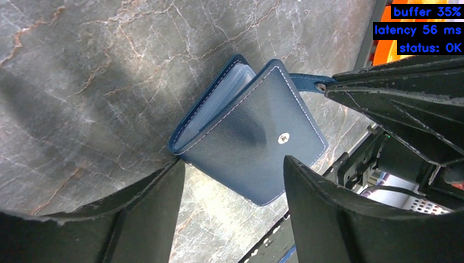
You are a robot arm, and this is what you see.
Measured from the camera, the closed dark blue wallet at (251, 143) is 147mm away.
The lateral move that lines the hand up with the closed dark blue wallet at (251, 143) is 12mm to the right.
